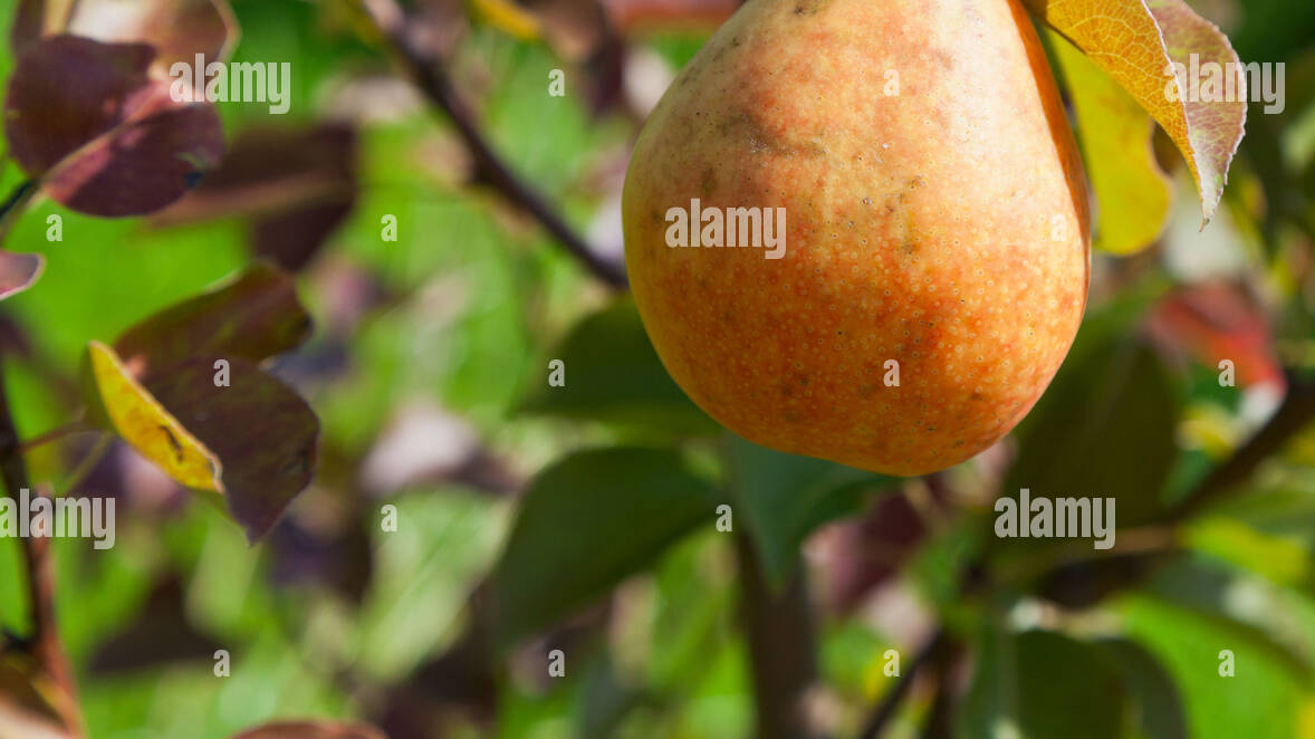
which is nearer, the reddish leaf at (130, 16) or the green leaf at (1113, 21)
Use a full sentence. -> For the reddish leaf at (130, 16) versus the green leaf at (1113, 21), closer to the camera is the green leaf.
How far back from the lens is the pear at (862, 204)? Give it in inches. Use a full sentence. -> From the viewpoint of this photo, the pear at (862, 204) is 12 in away.
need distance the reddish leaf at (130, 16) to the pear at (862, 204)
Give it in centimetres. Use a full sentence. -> The reddish leaf at (130, 16) and the pear at (862, 204) are 16 cm apart.
